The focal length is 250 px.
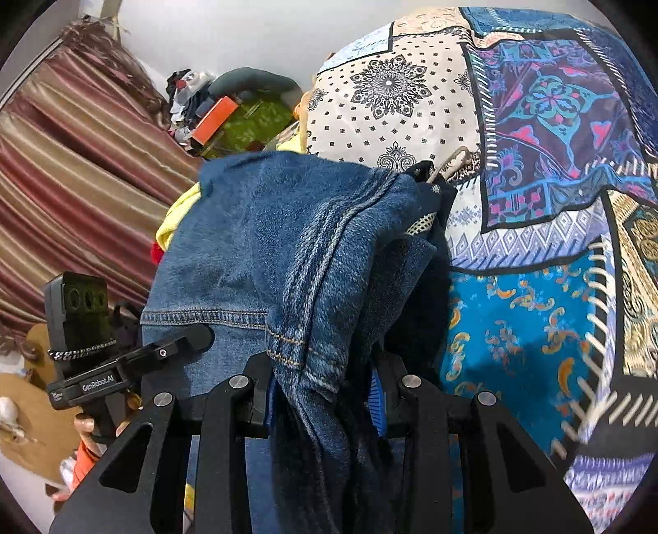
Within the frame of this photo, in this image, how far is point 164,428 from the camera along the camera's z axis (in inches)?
1.88

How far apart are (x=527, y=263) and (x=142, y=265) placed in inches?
66.42

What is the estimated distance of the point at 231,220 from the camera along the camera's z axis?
15.9 cm

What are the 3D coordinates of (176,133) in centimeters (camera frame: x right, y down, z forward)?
(-95.1, -91.5, 129.3)

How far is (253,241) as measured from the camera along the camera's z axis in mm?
105

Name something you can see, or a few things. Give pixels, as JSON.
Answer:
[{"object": "patchwork-printed bedspread", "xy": [535, 288]}]

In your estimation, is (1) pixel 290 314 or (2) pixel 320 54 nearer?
(1) pixel 290 314

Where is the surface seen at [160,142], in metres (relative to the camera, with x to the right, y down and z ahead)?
(-1.016, -0.820, 1.214)

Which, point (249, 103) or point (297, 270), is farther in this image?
point (249, 103)

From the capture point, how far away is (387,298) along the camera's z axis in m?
0.093

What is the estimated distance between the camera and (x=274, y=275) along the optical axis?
9.1cm

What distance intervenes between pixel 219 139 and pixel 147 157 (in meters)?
0.564

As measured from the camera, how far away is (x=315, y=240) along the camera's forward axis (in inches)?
3.33

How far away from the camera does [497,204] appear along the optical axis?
0.498 feet

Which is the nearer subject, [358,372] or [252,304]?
[358,372]

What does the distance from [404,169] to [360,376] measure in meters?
0.205

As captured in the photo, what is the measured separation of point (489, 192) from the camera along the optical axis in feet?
0.534

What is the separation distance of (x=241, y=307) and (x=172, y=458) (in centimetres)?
8.8
